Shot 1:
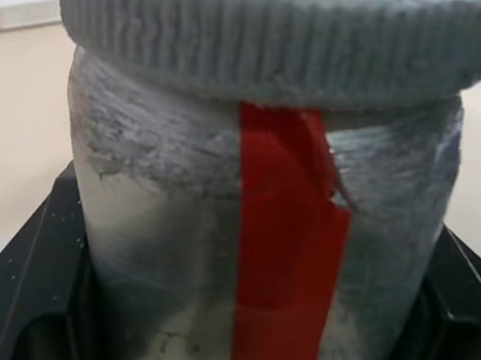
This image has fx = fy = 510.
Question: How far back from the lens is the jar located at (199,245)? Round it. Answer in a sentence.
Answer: From where the picture was taken, the jar located at (199,245) is about 5 cm away.

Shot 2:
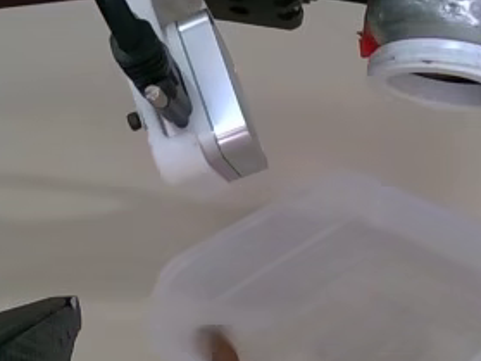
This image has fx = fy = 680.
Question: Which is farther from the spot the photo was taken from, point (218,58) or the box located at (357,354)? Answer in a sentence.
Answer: Checking point (218,58) against the box located at (357,354), the farther from the camera turns out to be the box located at (357,354).

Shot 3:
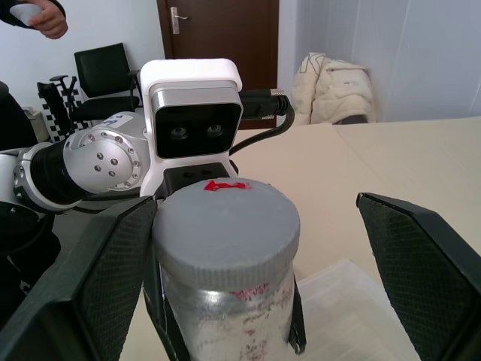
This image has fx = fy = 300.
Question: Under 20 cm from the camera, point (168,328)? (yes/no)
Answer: yes

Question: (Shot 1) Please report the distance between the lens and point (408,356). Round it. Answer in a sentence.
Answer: The estimated depth of point (408,356) from the camera is 7 cm.

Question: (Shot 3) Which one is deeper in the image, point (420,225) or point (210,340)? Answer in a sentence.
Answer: Of the two, point (210,340) and point (420,225), the farther is point (210,340).

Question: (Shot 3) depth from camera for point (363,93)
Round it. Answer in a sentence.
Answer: From the lens, point (363,93) is about 106 cm away.

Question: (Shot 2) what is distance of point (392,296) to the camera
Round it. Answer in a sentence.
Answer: From the lens, point (392,296) is about 28 cm away.

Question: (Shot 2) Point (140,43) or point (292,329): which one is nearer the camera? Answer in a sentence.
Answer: Of point (140,43) and point (292,329), nearest the camera position is point (140,43).

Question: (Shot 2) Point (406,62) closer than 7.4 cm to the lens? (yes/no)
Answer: no

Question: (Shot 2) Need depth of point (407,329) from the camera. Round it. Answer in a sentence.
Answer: Looking through the camera, point (407,329) is about 26 cm away.

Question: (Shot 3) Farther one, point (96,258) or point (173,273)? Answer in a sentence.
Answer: Of point (96,258) and point (173,273), the one with the larger depth is point (173,273).

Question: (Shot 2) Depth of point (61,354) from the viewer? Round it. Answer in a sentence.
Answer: Point (61,354) sits 9 cm from the camera.

